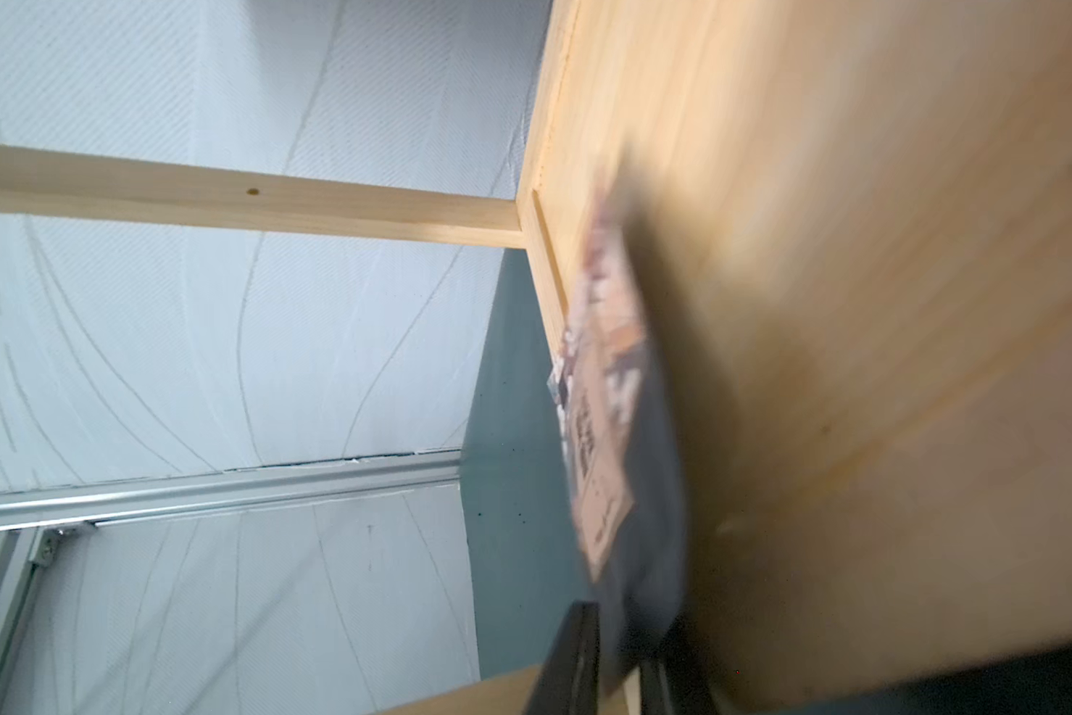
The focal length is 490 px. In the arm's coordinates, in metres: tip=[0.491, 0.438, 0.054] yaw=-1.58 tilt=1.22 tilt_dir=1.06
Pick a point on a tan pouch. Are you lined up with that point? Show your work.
Tan pouch: pixel (594, 386)
Going straight down, the gripper lands at: (611, 635)
Gap right in the picture ≈ -0.018 m
Gap up in the picture ≈ 0.044 m
Picture right, in the arm's axes = (cos(yaw), sin(yaw)) = (cos(-1.58), sin(-1.58)) = (-0.009, -1.000)
Picture up, in the arm's axes = (-sin(yaw), cos(yaw)) = (1.000, -0.009)
Move = gap right × picture right + gap up × picture up = -0.018 × (-0.009, -1.000) + 0.044 × (1.000, -0.009) = (0.044, 0.018) m
New position = tip + move = (0.491, 0.438) + (0.044, 0.018) = (0.535, 0.456) m
Distance to move = √(0.044² + 0.018²) = 0.048 m
Lined up (within 0.02 m)? 0.048 ≥ 0.02, so no
